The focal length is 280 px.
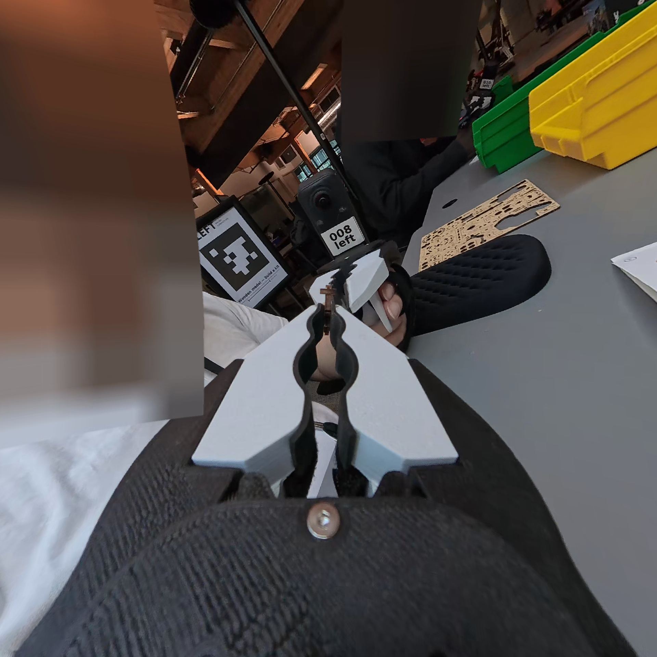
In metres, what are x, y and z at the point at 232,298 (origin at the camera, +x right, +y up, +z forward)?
(-0.288, 0.089, 0.823)

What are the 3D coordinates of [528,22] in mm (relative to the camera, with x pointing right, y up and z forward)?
(3080, 4716, 4252)

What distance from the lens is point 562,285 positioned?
236mm

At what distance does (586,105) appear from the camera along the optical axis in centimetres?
28.7

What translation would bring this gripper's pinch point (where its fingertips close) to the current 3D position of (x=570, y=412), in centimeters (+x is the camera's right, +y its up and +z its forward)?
(14.3, -6.2, 0.8)

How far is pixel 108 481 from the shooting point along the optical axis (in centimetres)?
21.9

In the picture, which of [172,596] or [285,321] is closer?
[172,596]

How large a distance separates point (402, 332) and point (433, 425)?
0.206 meters

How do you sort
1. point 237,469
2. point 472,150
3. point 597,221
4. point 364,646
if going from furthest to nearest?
1. point 472,150
2. point 597,221
3. point 237,469
4. point 364,646

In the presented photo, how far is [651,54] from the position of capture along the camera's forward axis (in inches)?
10.09

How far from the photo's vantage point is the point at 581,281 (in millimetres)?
228

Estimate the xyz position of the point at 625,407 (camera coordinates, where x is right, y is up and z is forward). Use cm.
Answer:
(15.8, -4.2, 14.6)

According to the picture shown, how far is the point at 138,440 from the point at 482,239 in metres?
0.467

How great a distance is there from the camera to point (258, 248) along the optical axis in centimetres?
87.4

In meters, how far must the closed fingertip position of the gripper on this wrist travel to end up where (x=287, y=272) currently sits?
0.809

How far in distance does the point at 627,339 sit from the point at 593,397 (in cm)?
4.7

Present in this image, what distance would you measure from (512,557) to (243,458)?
5.4 cm

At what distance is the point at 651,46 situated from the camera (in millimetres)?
253

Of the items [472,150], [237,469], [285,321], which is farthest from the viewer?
[472,150]

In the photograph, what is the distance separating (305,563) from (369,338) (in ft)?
0.238

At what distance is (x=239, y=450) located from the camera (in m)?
0.066

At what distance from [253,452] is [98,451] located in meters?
0.252

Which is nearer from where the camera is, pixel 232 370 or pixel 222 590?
pixel 222 590

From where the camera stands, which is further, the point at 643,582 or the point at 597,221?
the point at 597,221

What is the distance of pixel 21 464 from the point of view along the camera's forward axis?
0.694 ft

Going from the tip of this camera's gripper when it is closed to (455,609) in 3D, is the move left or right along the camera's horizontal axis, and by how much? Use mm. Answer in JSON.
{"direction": "right", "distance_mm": 20}

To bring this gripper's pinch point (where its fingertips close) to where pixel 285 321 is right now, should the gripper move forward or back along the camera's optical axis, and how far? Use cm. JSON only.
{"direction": "forward", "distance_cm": 36.8}
